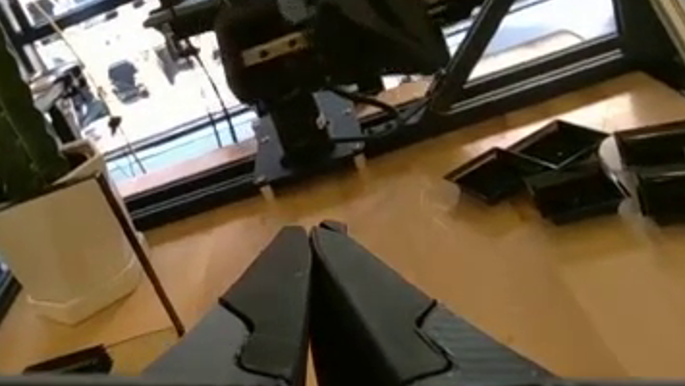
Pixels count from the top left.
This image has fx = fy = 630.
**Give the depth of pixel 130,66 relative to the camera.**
3.128 m

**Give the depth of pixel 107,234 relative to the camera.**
0.571 m

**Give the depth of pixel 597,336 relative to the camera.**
0.404 m

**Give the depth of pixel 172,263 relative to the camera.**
0.627 m

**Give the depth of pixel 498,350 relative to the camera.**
0.067 m

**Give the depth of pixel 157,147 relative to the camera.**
3.128 m

